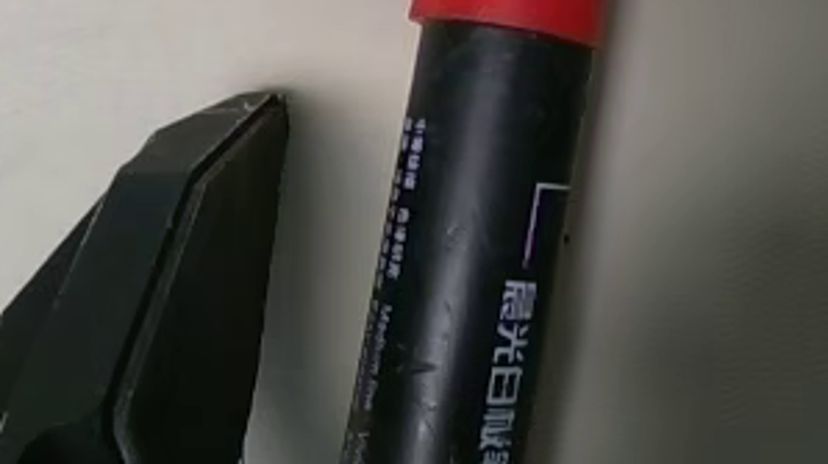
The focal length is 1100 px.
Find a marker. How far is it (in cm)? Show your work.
Pixel: (509, 15)
Edges: (404, 121), (572, 147)
Size in pixels = √((572 - 404)² + (147 - 121)²) = 170 px
Physical size ≈ 1.7 cm
Depth = focal length · physical size / size in pixels = 1100 · 1.7 / 170 = 11.0 cm
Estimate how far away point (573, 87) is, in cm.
11.4
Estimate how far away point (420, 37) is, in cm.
11.7
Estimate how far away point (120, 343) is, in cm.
8.1
